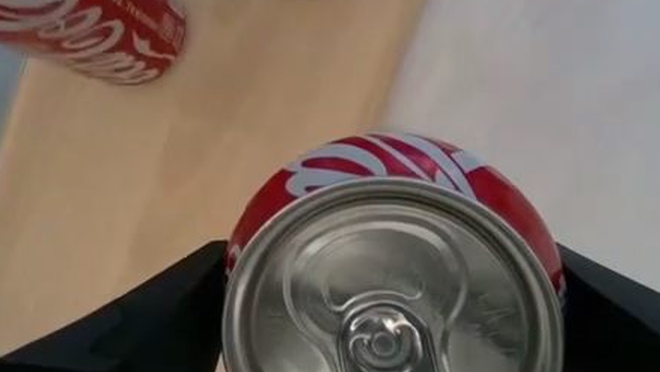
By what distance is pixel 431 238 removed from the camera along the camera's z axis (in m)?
0.08

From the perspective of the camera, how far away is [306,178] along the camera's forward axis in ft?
0.27

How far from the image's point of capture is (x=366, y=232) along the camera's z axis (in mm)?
77

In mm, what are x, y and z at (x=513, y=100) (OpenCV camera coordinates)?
(107, -50, 289)

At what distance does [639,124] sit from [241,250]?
28.4 centimetres

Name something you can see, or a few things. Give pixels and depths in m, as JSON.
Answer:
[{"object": "shelf", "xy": [127, 195], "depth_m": 0.256}]

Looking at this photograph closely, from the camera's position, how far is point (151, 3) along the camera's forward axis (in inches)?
7.71

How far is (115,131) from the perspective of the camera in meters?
0.26

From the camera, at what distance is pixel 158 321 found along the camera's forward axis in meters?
0.07

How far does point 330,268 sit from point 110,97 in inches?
8.73

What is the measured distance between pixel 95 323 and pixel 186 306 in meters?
0.01

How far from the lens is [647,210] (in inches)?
11.18

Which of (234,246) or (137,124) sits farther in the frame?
(137,124)

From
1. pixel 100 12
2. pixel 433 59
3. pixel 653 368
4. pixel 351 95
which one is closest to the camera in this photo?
pixel 653 368

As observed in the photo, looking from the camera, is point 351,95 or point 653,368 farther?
point 351,95

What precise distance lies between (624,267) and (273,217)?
276 millimetres

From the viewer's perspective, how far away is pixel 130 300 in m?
0.08

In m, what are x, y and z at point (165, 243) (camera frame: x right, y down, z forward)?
(-0.088, 0.030, 0.255)
